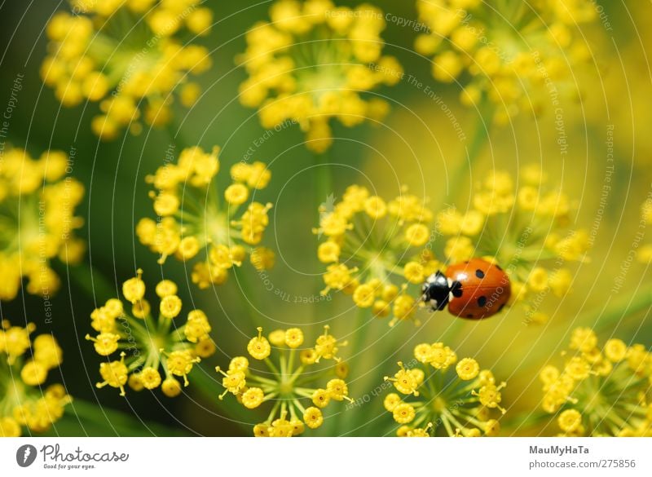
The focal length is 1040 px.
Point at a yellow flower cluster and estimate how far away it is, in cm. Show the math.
Position in the image: (517, 234)
Edges: (473, 203), (571, 275)
Size in the image = sqrt((571 - 473)^2 + (275 - 203)^2) = 122 px
Actual size ≈ 1.0 cm
Depth = focal length * actual size / size in the image = 1040 * 1.0 / 122 = 8.5 cm
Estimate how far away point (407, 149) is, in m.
0.10
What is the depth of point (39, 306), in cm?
8.9
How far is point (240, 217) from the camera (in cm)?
8.9
